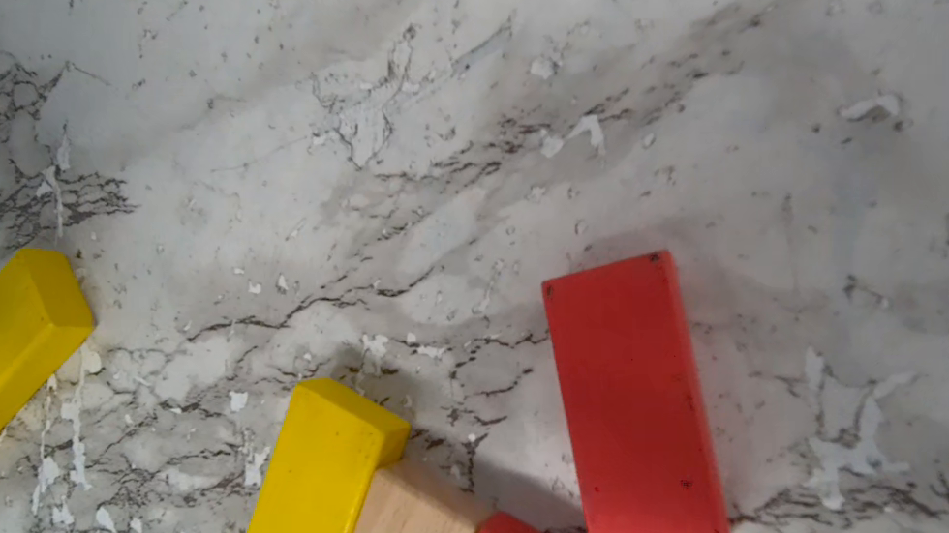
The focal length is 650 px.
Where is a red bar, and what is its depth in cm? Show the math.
Pixel: (654, 499)
Edge pixels: (569, 428), (702, 401)
Apparent span = √((702 - 569)² + (428 - 401)²) = 136 px
Real span ≈ 2.9 cm
Depth = focal length × real span / apparent span = 650 × 2.9 / 136 = 13.9 cm
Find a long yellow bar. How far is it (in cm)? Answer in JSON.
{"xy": [344, 438], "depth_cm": 16.6}
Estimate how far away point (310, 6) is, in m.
0.189
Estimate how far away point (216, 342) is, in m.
0.198
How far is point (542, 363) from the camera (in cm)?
16.4
